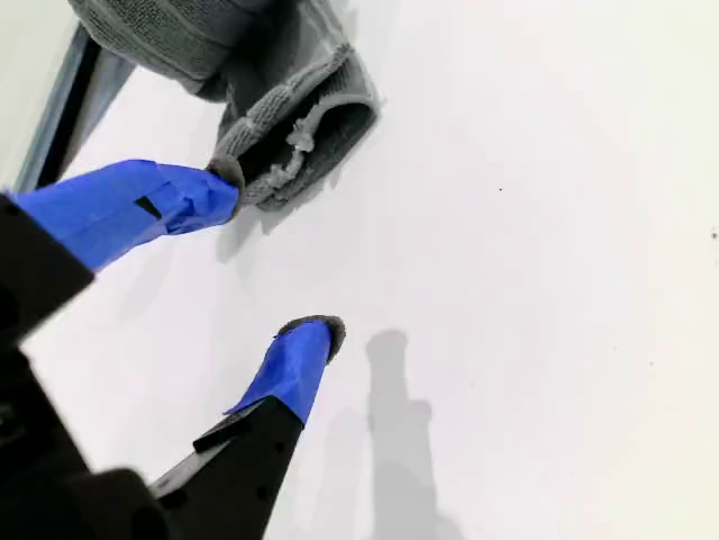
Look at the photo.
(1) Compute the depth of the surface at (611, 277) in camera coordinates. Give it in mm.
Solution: 130 mm or so.
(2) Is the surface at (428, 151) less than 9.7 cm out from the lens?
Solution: Nope.
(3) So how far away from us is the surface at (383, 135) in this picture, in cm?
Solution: Roughly 20.7 cm.
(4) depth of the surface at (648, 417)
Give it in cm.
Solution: It's about 11.6 cm away.
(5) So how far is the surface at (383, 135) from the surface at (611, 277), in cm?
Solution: The distance is about 11.0 cm.
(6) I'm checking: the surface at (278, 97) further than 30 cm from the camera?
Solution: Nope.
